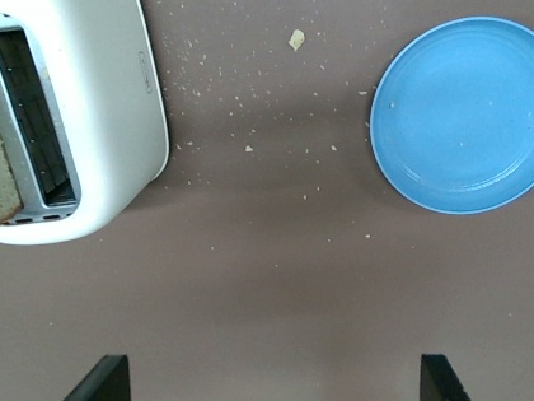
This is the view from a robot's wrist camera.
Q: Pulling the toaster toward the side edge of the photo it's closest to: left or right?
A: left
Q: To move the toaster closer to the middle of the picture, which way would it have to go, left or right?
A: right
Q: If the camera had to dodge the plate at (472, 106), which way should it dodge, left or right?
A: left
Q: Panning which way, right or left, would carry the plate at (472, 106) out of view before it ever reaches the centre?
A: left
